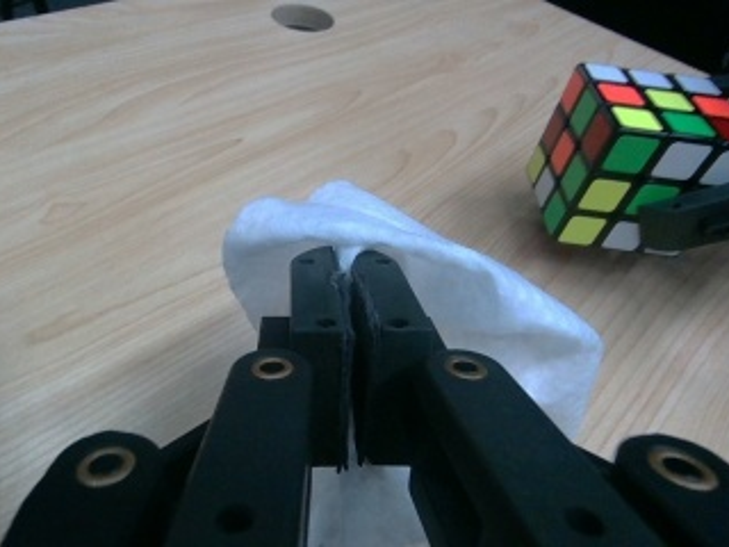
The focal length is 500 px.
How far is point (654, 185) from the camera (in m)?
0.191
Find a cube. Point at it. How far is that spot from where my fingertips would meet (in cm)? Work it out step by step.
Where the fingertips would meet: pixel (336, 306), depth ~ 11.4 cm
Cube: pixel (641, 156), depth ~ 18.3 cm
Ahead = object depth - fingertip depth = 18.3 - 11.4 = 6.9 cm
Right of the fingertips ~ 12.0 cm
Down from the fingertips ~ -5.2 cm
Distance = sqrt(ahead**2 + right**2 + down**2) = sqrt(6.9**2 + 12.0**2 + (-5.2)**2) = 14.8 cm
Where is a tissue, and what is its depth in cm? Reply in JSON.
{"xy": [484, 308], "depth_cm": 10.7}
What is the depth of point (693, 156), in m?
0.181
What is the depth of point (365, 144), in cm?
28.5
